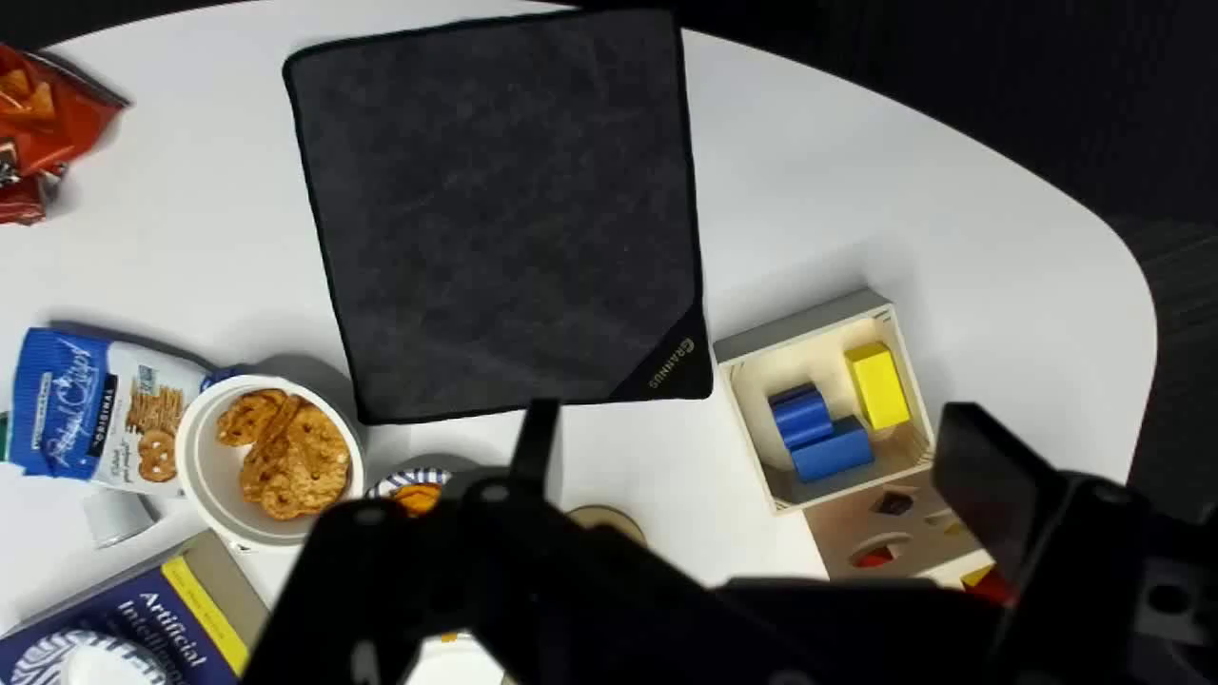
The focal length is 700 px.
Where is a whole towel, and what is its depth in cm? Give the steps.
Position in the image: (496, 210)
Opposite edges: (317, 233), (694, 199)
Span in the image = sqrt((694 - 317)^2 + (233 - 199)^2) = 379 px
True span ≈ 31.0 cm
Distance from the camera = focal length * true span / span in the image = 700 * 31.0 / 379 = 57.3 cm
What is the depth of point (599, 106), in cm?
53.5
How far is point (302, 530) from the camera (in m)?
0.603
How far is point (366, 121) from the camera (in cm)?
55.1
